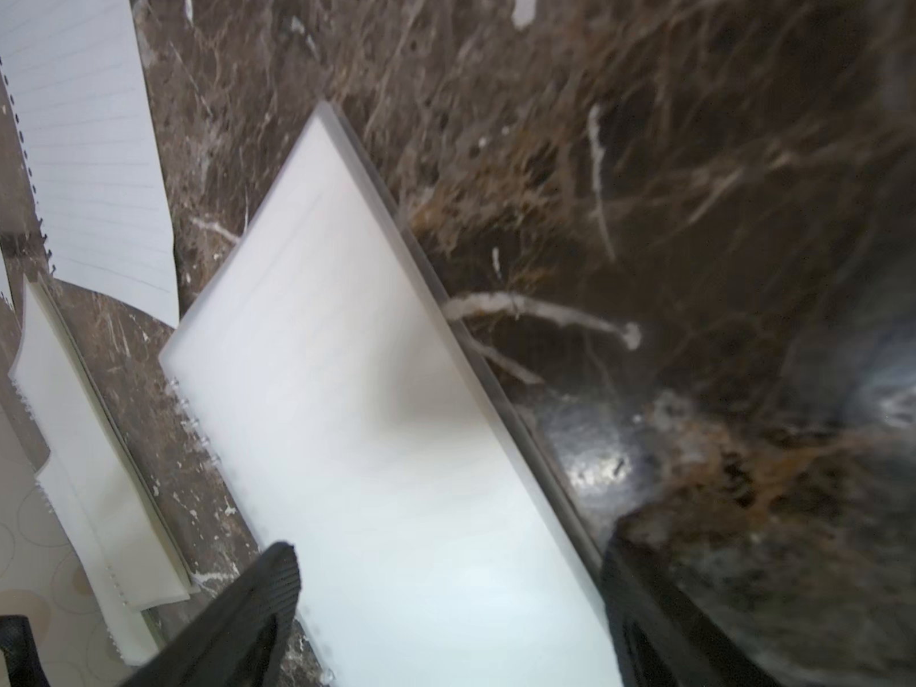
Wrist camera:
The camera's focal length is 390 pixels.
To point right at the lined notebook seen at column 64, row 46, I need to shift 182 millimetres left and 123 millimetres up.
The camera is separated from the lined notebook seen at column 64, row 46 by 179 millimetres.
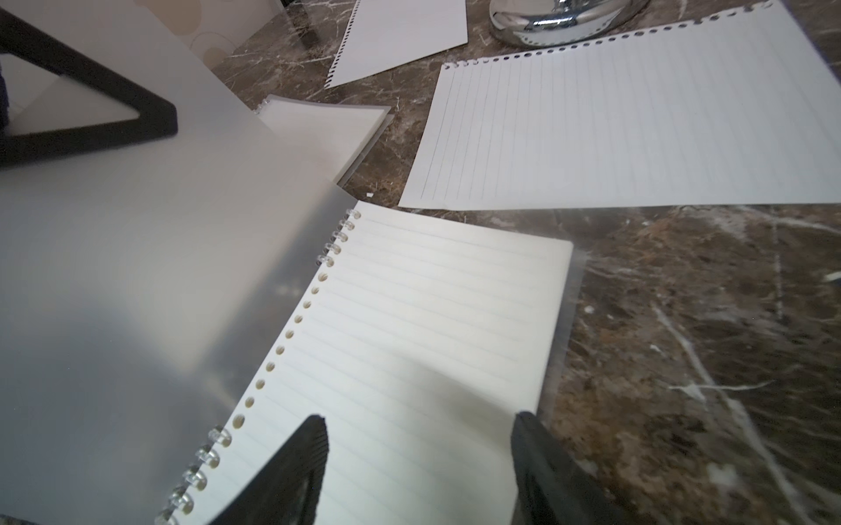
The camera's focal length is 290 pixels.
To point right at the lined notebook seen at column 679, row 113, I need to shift 165 millimetres right and 83 millimetres up.
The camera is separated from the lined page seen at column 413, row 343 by 157 millimetres.
